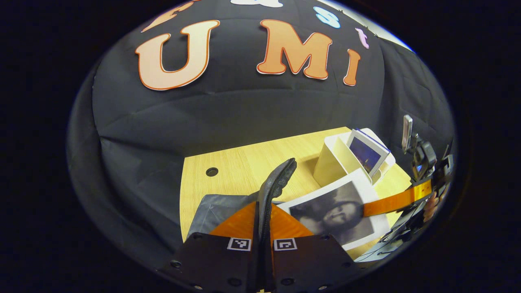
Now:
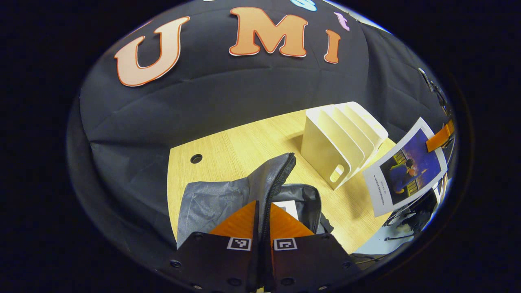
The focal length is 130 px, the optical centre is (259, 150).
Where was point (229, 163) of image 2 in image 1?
[244, 180]
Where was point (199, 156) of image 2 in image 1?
[215, 169]
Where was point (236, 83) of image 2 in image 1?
[259, 101]
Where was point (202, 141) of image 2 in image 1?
[218, 155]
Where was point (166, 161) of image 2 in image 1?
[180, 170]
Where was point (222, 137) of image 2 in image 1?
[238, 152]
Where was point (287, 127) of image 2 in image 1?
[302, 150]
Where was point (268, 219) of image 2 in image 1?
on the gripper
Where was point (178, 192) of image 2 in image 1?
[192, 202]
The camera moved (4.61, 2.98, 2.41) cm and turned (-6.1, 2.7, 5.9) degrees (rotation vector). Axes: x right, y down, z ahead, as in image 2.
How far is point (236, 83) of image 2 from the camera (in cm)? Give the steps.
Same point in image 1: (259, 101)
Lens distortion: too large to triangulate
Estimated depth ~ 47.5 cm
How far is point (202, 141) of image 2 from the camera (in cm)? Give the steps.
Same point in image 1: (218, 155)
Lens distortion: small
Corrected for the turn = (218, 155) rotated by (6.1, -2.7, -5.9) degrees = (211, 146)
Parallax in x = 211 - 202 = 9 px, too small to triangulate
Estimated depth ~ 60.7 cm
